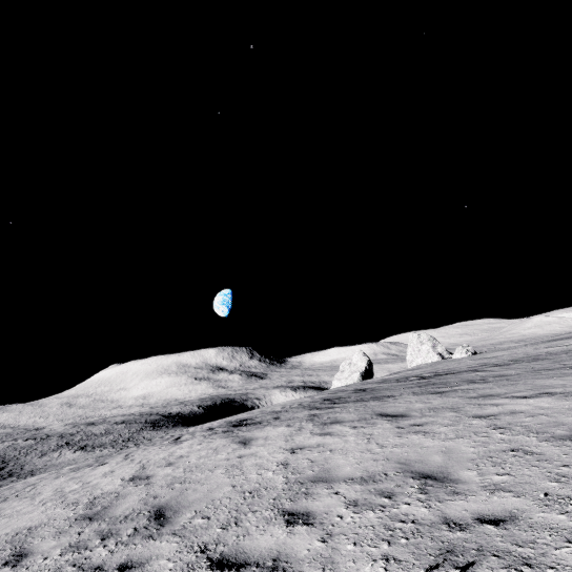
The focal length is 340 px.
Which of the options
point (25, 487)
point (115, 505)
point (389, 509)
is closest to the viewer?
point (389, 509)

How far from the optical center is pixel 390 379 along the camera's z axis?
21.9m

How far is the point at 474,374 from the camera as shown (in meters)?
13.5

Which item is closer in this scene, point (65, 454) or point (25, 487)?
point (25, 487)

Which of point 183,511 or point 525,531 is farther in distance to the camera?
point 183,511

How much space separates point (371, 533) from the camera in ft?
11.7

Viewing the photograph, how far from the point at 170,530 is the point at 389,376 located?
2341 centimetres

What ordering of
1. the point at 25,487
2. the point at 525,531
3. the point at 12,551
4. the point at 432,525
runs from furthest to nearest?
the point at 25,487
the point at 12,551
the point at 432,525
the point at 525,531

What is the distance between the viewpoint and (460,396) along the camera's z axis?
9.28 metres

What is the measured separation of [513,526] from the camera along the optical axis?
3.16m

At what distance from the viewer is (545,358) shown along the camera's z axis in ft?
45.3

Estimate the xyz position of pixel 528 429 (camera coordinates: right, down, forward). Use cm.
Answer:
(418, 250, 555)

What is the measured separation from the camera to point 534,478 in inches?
155

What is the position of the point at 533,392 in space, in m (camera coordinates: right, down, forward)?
(6.14, 2.68, 7.99)

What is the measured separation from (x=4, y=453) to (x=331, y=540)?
10856 cm

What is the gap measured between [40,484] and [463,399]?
13509 mm

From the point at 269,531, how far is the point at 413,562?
182 cm

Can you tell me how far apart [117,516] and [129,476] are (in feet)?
10.1

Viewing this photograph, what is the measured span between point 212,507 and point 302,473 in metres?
1.56

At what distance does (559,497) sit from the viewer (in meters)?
3.44

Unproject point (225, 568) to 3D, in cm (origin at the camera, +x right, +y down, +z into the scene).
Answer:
(-62, 296, 350)

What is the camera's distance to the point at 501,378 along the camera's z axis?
1125 centimetres

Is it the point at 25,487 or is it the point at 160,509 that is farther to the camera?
the point at 25,487
